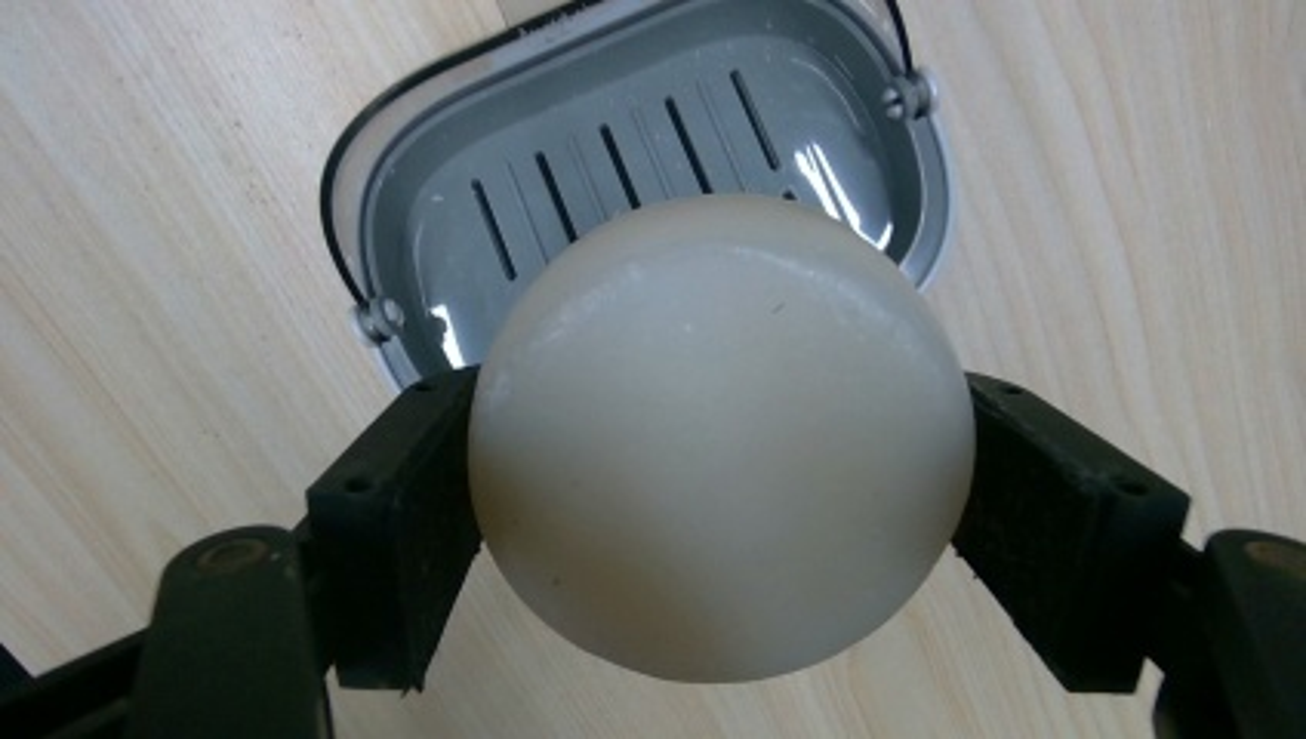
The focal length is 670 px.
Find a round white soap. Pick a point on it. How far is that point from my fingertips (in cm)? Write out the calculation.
Where the fingertips would meet: at (704, 408), depth ≈ 11.2 cm
Round white soap: at (722, 423), depth ≈ 7.6 cm
Ahead = object depth - fingertip depth = 7.6 - 11.2 = -3.6 cm
Right of the fingertips ≈ -0.1 cm
Down from the fingertips ≈ 0.0 cm
Total distance = √(ahead² + right² + down²) = √((-3.6)² + (-0.1)² + 0.0²) = 3.6 cm
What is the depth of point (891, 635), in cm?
23.4
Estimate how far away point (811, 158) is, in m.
0.173
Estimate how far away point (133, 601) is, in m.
0.210
